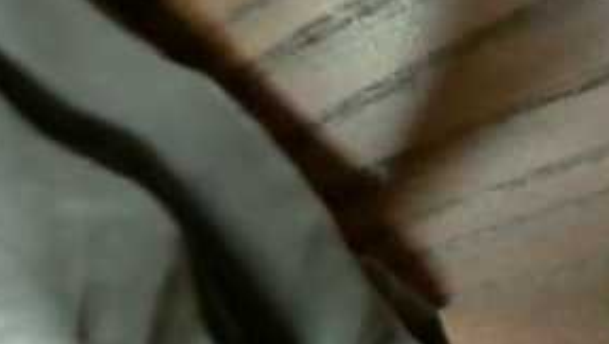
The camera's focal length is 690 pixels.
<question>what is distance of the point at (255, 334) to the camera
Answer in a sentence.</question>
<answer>Seen from the camera, the point at (255, 334) lies at a depth of 10.3 cm.</answer>
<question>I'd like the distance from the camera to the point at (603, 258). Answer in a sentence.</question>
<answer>The z-distance from the camera to the point at (603, 258) is 9.8 cm.</answer>
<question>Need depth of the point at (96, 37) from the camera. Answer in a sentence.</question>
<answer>In this image, the depth of the point at (96, 37) is roughly 7.1 cm.</answer>
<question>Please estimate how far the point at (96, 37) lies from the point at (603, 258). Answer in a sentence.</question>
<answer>The estimated distance from the point at (603, 258) to the point at (96, 37) is 7.2 cm.</answer>
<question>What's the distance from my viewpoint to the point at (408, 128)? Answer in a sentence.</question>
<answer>The z-distance from the camera to the point at (408, 128) is 8.3 cm.</answer>
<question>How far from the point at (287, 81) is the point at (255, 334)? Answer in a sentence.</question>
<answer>The 3D distance between the point at (255, 334) and the point at (287, 81) comes to 4.3 cm.</answer>
